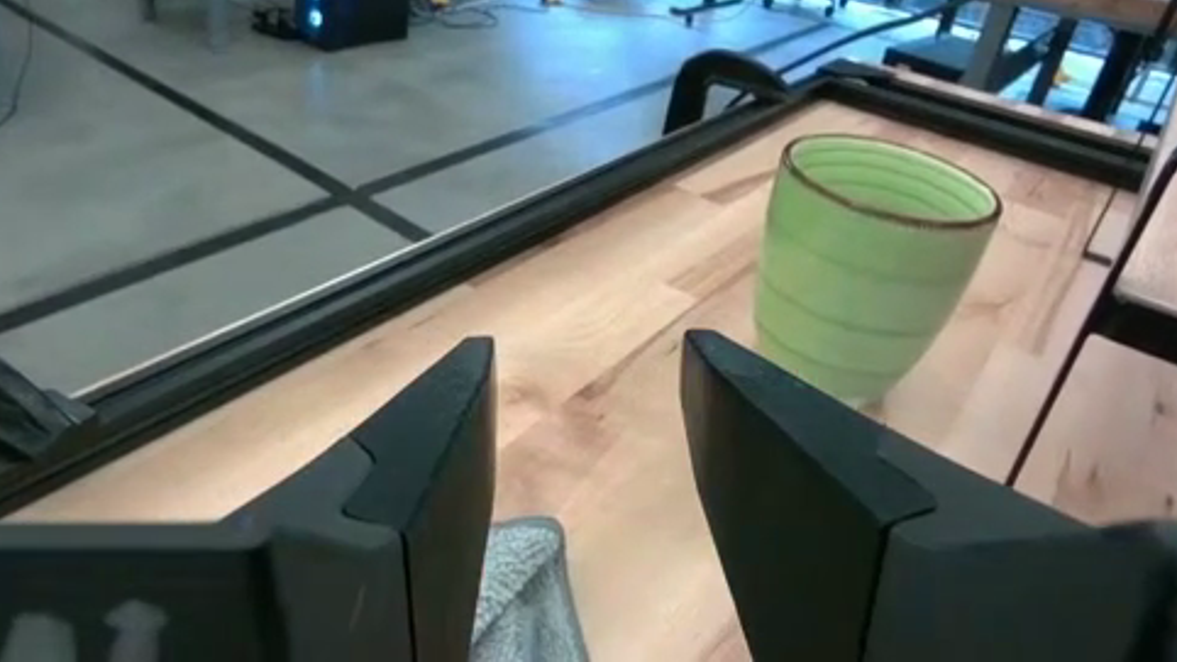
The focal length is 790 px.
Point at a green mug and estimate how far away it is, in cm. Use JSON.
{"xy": [882, 218], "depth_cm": 29.8}
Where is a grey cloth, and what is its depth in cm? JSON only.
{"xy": [523, 621], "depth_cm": 23.4}
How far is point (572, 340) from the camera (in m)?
0.39
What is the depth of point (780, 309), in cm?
34.4
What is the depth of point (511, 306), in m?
0.41
